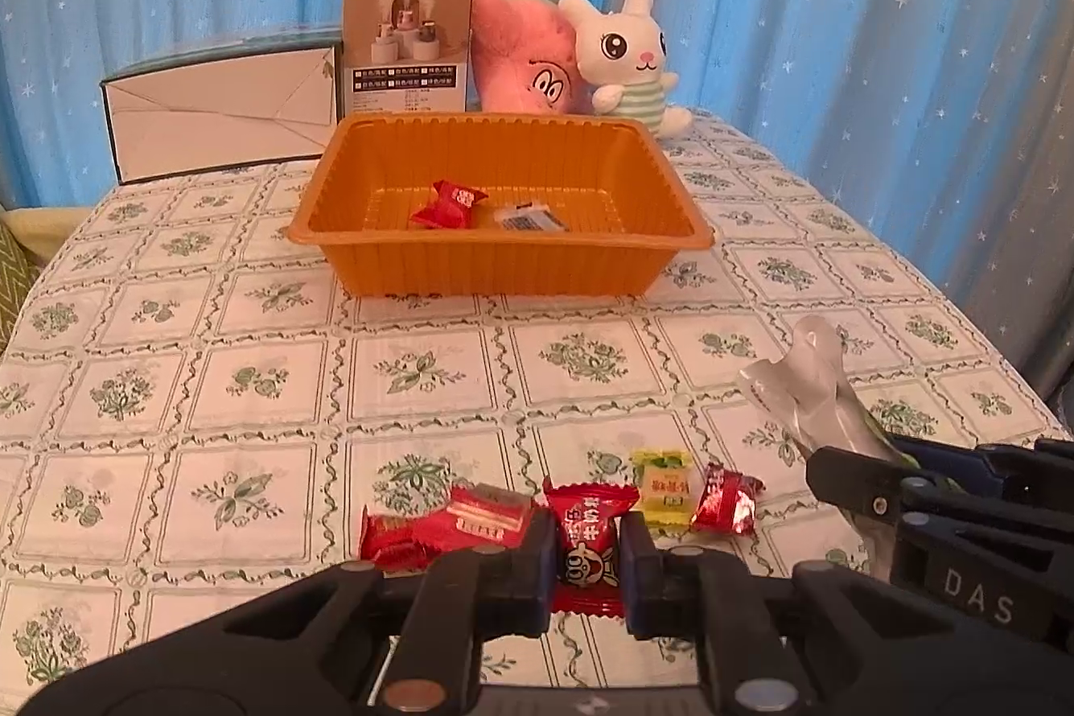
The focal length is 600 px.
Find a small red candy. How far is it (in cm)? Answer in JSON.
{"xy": [725, 509], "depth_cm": 28.3}
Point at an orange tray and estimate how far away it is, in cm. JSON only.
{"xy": [604, 175], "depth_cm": 53.3}
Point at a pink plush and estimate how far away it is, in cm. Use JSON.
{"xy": [524, 41], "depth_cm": 58.1}
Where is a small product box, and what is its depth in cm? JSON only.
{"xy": [407, 26], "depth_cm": 51.8}
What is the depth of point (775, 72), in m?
0.850
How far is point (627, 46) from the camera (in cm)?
57.5
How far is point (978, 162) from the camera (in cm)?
93.6
